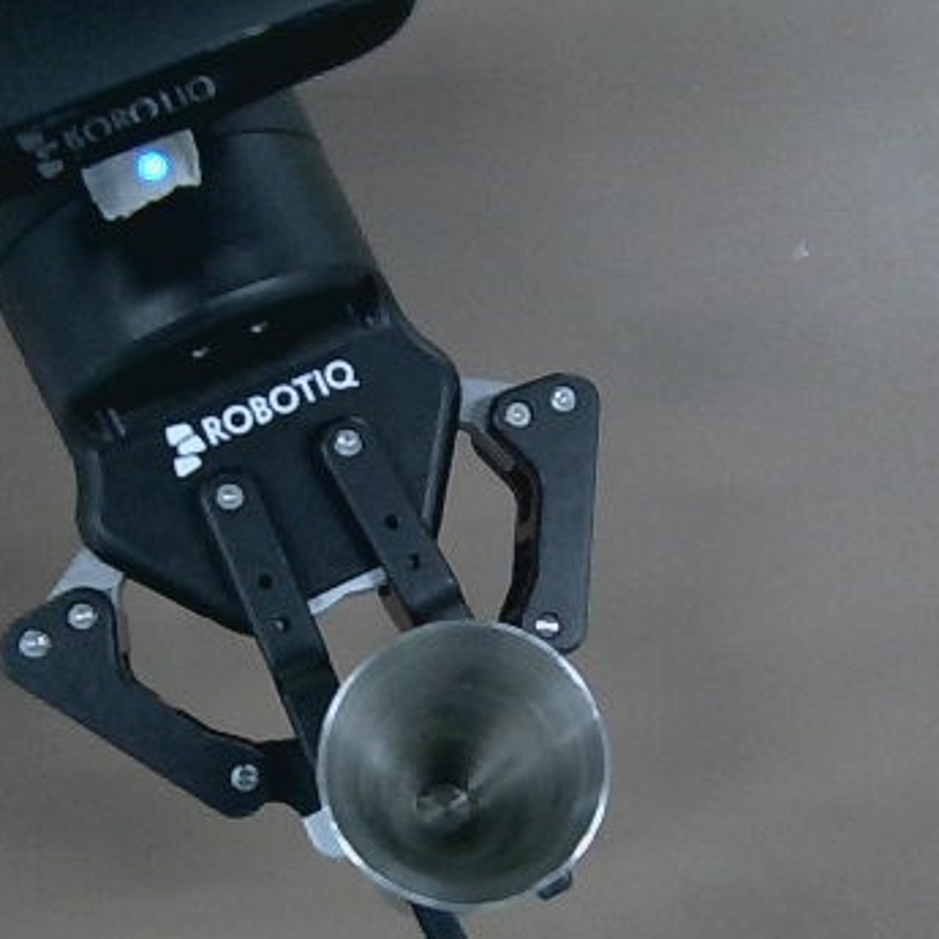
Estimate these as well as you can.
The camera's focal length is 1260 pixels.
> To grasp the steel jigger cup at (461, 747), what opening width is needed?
It measures about 4.9 centimetres.
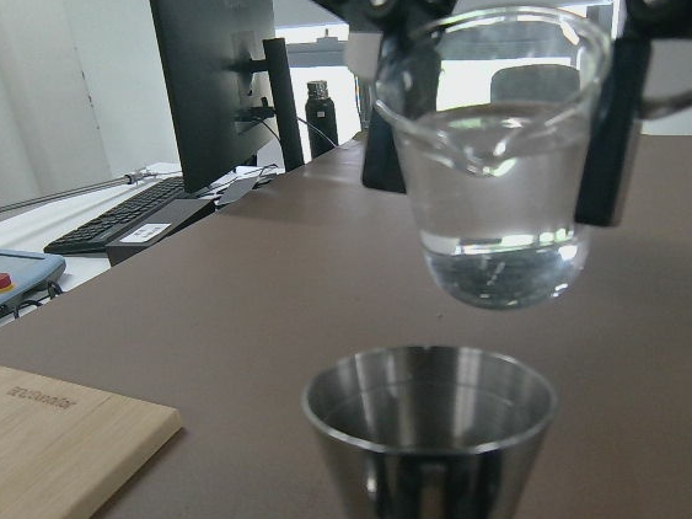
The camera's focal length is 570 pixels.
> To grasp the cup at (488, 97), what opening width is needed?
It measures about 4.2 centimetres.
